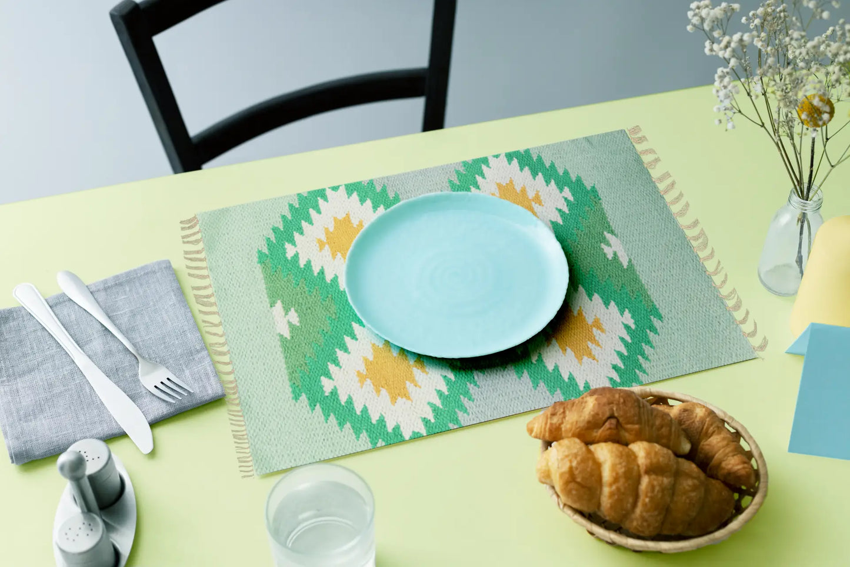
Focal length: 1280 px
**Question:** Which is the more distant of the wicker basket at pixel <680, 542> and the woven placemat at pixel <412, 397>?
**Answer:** woven placemat

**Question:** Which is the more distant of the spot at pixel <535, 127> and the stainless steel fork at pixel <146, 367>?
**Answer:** spot at pixel <535, 127>

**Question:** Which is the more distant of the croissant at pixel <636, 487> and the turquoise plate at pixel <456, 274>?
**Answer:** turquoise plate

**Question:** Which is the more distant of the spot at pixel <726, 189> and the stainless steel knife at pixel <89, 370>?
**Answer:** spot at pixel <726, 189>

